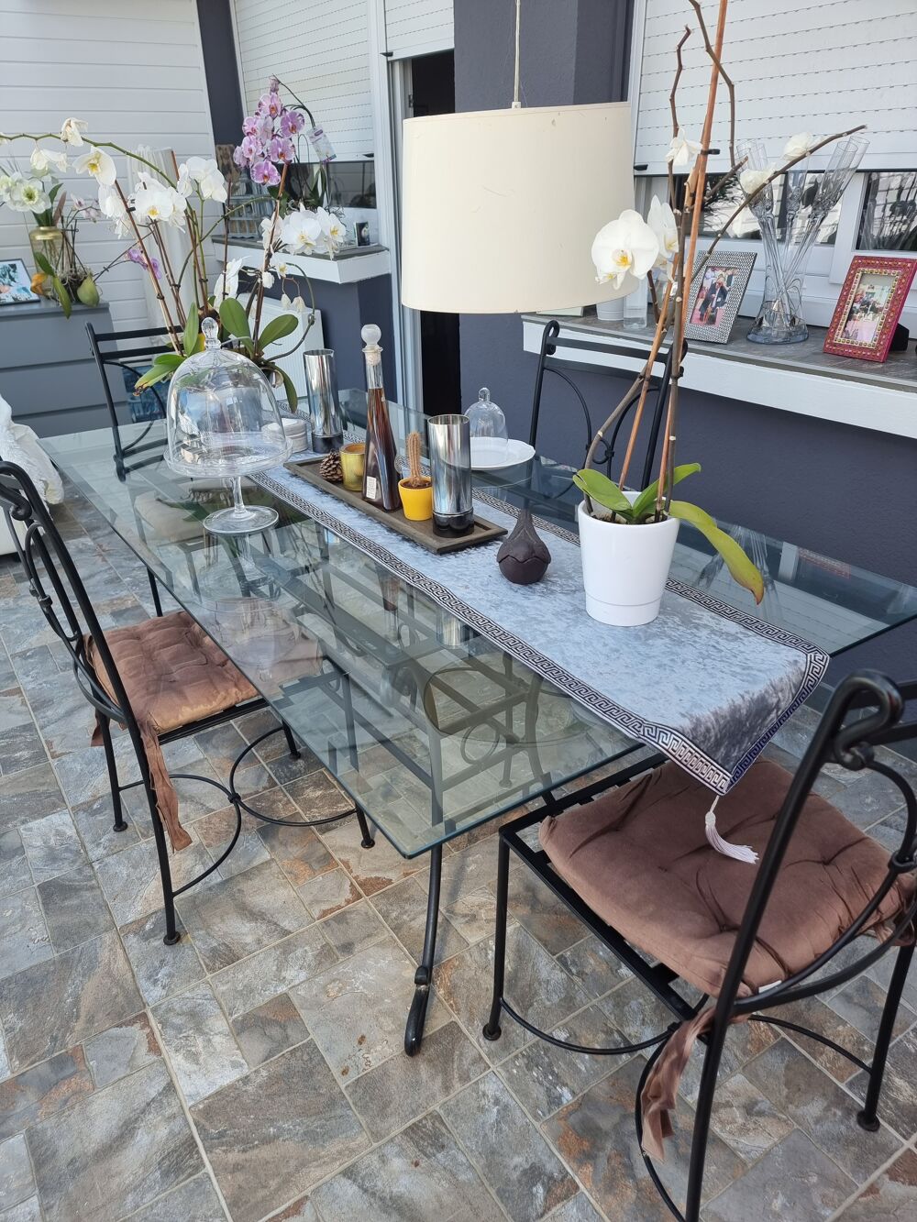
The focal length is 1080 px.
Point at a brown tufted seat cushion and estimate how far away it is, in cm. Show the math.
Position in the image: (171, 689)
Endpoints: (165, 616), (180, 848)
Apparent span = √((180 - 165)² + (848 - 616)²) = 232 px
Real span ≈ 39.5 cm
Depth = focal length × real span / apparent span = 1080 × 39.5 / 232 = 183.9 cm
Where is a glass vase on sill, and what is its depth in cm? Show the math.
Position in the image: (794, 234)
Endpoints: (767, 341), (838, 140)
Apparent span = √((838 - 767)² + (341 - 140)²) = 213 px
Real span ≈ 41.6 cm
Depth = focal length × real span / apparent span = 1080 × 41.6 / 213 = 210.9 cm
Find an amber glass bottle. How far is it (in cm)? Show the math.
Position in the image: (377, 432)
Endpoints: (370, 324), (384, 507)
Apparent span = √((384 - 370)² + (507 - 324)²) = 184 px
Real span ≈ 31.3 cm
Depth = focal length × real span / apparent span = 1080 × 31.3 / 184 = 183.7 cm
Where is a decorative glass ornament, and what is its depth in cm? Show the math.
Position in the image: (226, 428)
Endpoints: (205, 318), (245, 533)
Apparent span = √((245 - 205)² + (533 - 318)²) = 219 px
Real span ≈ 39.1 cm
Depth = focal length × real span / apparent span = 1080 × 39.1 / 219 = 192.8 cm
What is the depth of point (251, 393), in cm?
193.6
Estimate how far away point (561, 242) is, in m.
1.307
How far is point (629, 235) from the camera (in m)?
1.253
